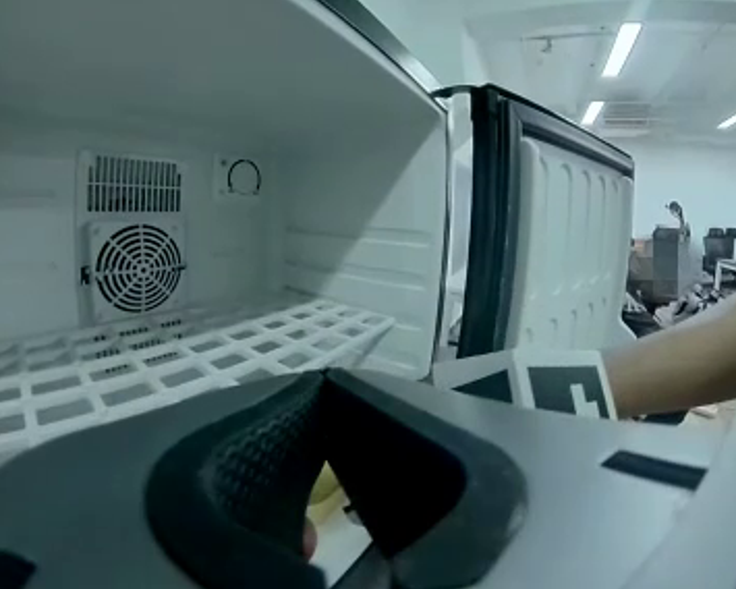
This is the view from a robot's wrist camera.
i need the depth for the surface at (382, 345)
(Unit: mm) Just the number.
336
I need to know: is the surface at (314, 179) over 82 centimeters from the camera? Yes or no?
No
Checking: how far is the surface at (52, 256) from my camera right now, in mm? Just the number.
174
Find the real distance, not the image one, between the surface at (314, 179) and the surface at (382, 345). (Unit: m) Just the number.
0.198
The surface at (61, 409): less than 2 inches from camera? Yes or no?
No
